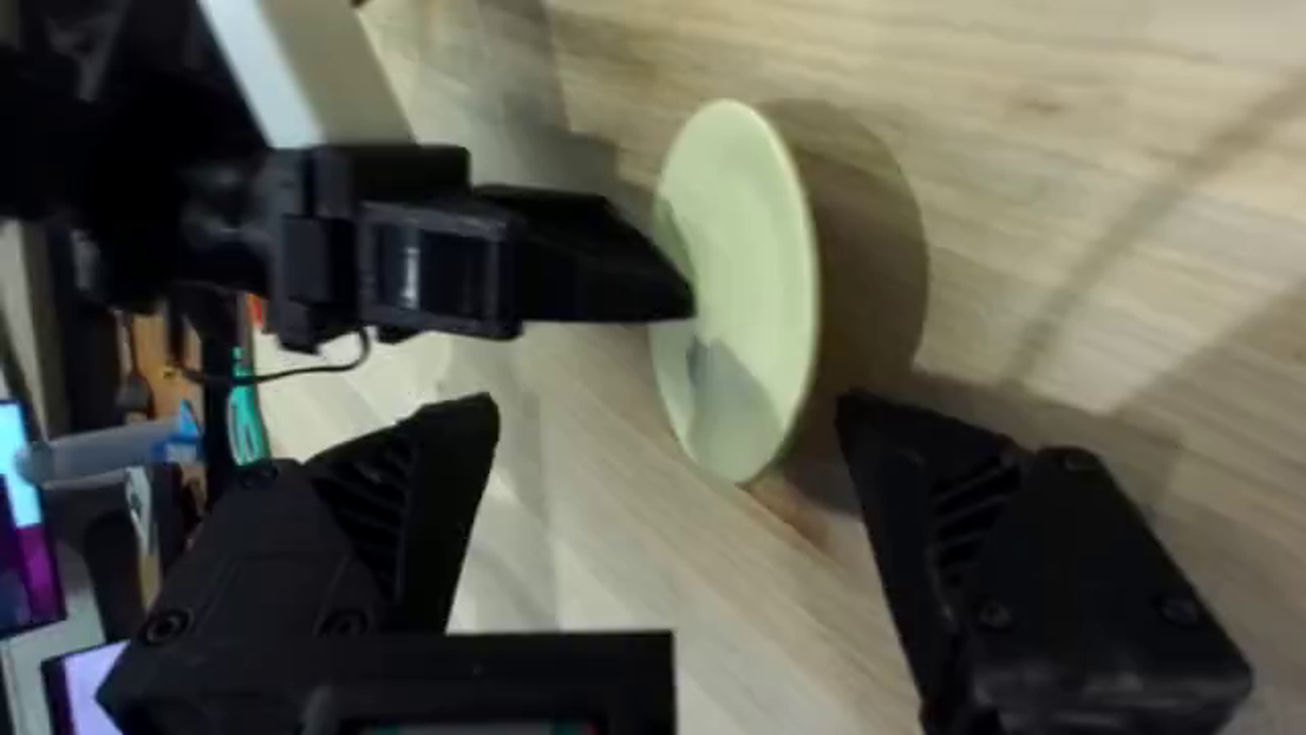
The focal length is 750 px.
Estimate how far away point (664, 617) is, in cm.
30.9
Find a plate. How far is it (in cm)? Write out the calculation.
Pixel: (745, 286)
Edges: (727, 480), (744, 105)
Size in the image = sqrt((744 - 727)**2 + (480 - 105)**2) = 375 px
Physical size ~ 11.0 cm
Distance = focal length * physical size / size in the image = 750 * 11.0 / 375 = 22.0 cm
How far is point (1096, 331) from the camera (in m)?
0.18
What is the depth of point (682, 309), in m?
0.25
